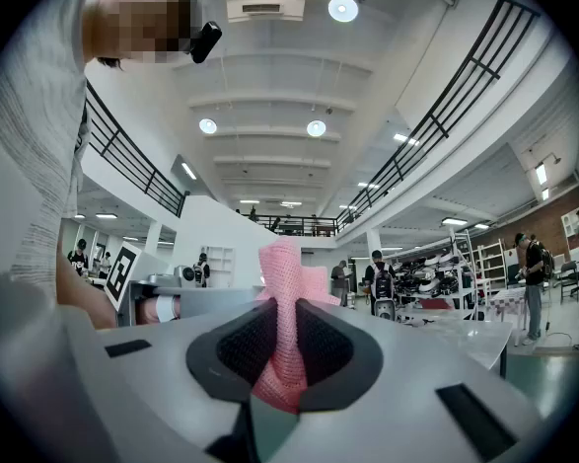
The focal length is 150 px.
If I'm looking through this camera, how far away is the point at (358, 174)? Give it in metres.
Answer: The camera is separated from the point at (358, 174) by 6.82 meters.
Which is the closer of the two, the point at (302, 136) or the point at (176, 130)?
Answer: In the comparison between the point at (302, 136) and the point at (176, 130), the closer to the camera is the point at (176, 130).
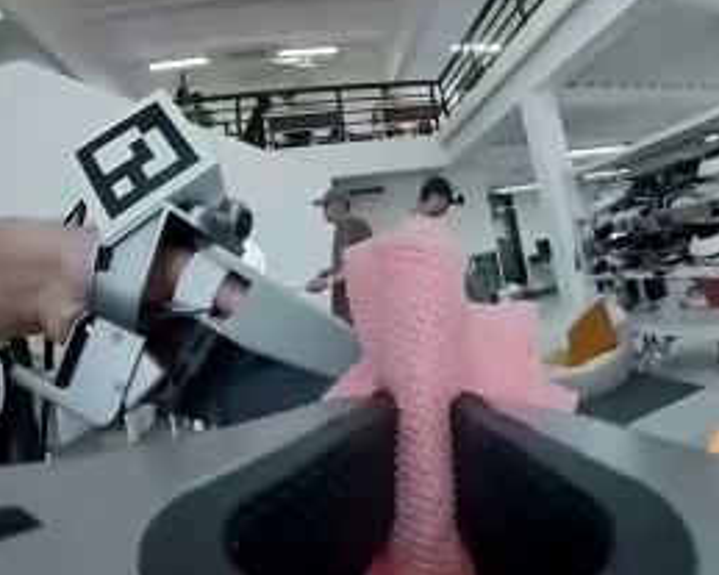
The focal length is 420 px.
If I'm looking through this camera, how far away is the point at (431, 423)? Give it in metres.
Answer: The camera is separated from the point at (431, 423) by 0.11 meters.
Which is the closer of the two, the point at (220, 43) or the point at (542, 184)?
Answer: In the comparison between the point at (220, 43) and the point at (542, 184), the closer to the camera is the point at (542, 184).
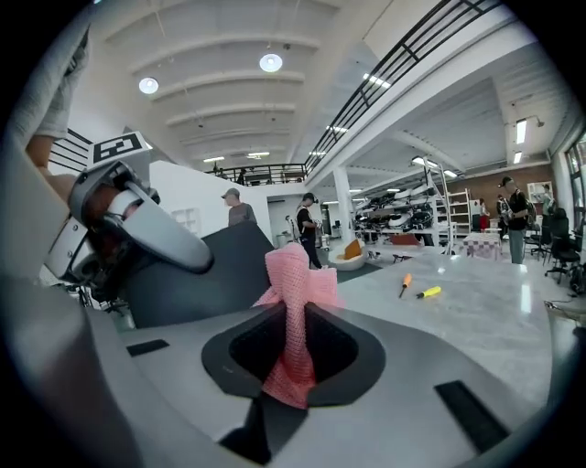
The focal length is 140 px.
If I'm looking through this camera, how far away is the point at (388, 293)? Give it in metres.
Answer: The camera is separated from the point at (388, 293) by 0.41 meters.
Which is the closer of the two, the point at (242, 158) or the point at (263, 187)?
Answer: In the comparison between the point at (242, 158) and the point at (263, 187), the closer to the camera is the point at (263, 187).
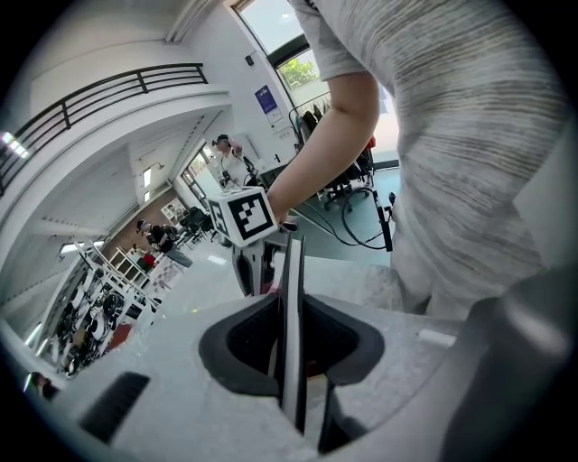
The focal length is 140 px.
If I'm looking through this camera, how far away is the point at (351, 172)? Give it in metres.
Answer: The camera is separated from the point at (351, 172) by 1.52 meters.
Which is the closer of the two, the point at (385, 115) or the point at (220, 229)?
Answer: In the comparison between the point at (385, 115) and the point at (220, 229), the closer to the camera is the point at (220, 229).
